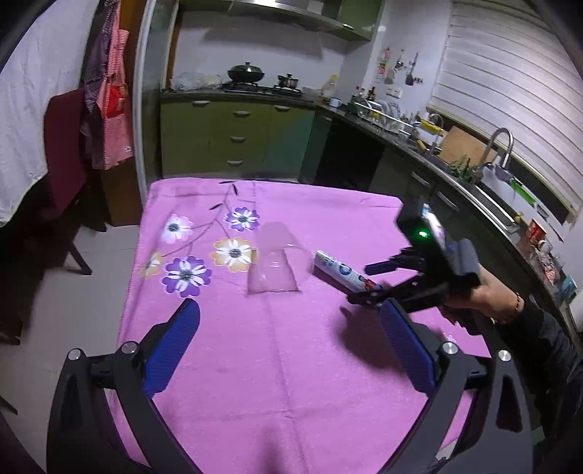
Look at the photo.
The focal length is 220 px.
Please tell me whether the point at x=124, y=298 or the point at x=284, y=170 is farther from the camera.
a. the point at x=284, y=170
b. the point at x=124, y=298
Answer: a
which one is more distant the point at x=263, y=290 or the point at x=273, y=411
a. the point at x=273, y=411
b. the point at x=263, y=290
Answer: b
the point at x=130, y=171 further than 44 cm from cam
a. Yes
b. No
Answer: a
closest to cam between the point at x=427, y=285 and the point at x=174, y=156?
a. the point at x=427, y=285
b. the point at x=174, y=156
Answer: a
